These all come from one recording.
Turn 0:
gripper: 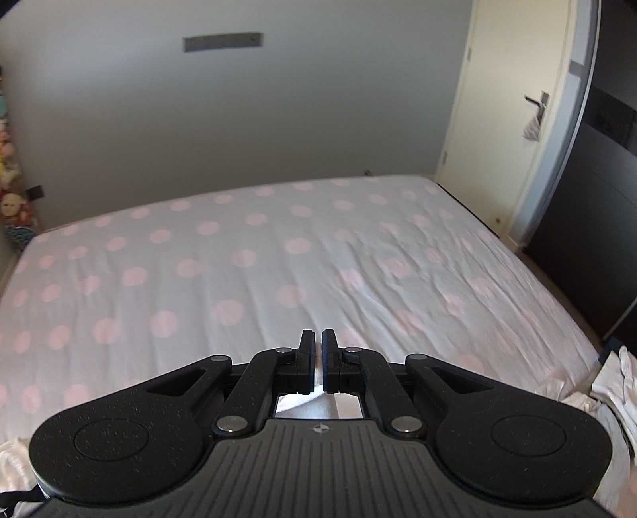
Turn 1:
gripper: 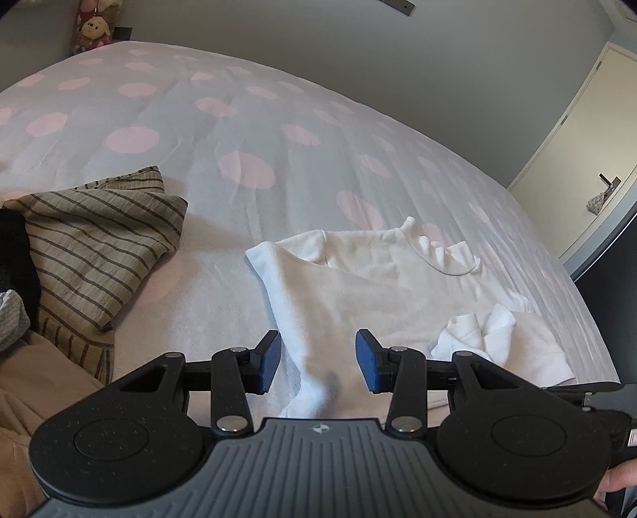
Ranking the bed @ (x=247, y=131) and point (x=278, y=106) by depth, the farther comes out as point (x=278, y=106).
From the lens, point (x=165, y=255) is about 0.21 m away.
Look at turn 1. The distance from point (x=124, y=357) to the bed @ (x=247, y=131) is 0.35 m.
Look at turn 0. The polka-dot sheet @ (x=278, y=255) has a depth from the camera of 0.77 m.
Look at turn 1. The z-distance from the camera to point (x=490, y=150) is 1.80 m.
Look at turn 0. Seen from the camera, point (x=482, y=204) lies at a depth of 1.91 m.
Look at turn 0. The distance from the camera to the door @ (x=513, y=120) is 1.43 m.
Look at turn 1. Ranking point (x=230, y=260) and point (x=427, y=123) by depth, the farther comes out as point (x=427, y=123).
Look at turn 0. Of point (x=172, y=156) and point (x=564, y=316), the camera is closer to point (x=564, y=316).
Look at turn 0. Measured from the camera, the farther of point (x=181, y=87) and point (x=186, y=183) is point (x=186, y=183).
